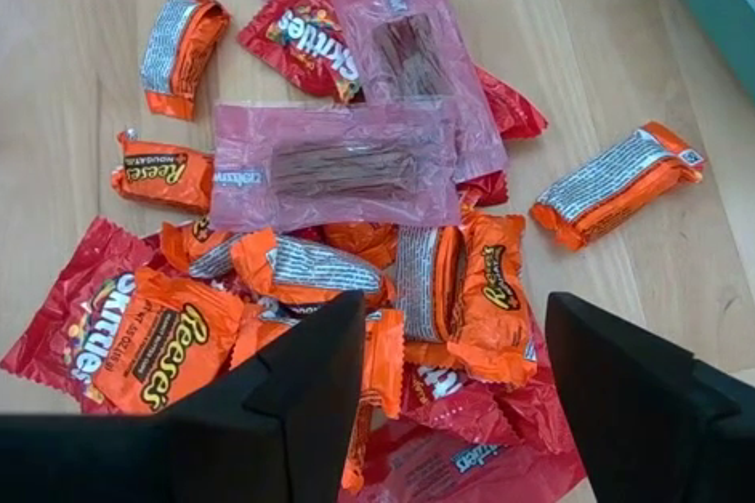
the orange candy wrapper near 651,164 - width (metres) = 0.031
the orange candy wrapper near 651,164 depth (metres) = 0.224
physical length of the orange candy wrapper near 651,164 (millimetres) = 77
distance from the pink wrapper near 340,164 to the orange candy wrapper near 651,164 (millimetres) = 137
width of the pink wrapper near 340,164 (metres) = 0.054
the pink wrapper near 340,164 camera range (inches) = 9.1
